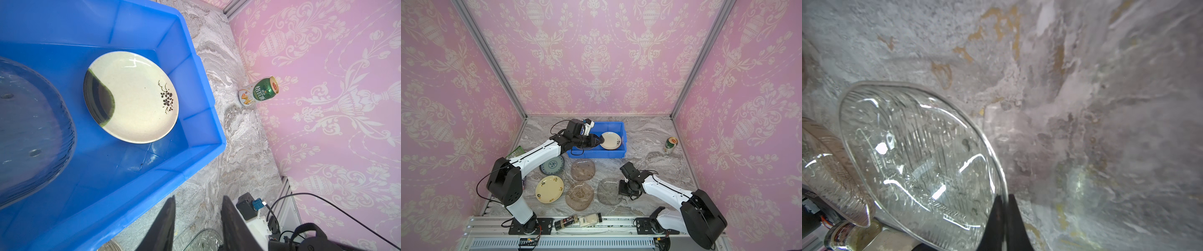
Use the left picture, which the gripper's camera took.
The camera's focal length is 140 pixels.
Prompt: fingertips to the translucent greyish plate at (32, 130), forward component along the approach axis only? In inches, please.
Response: 3.2 in

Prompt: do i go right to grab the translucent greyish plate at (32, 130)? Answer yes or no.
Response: No

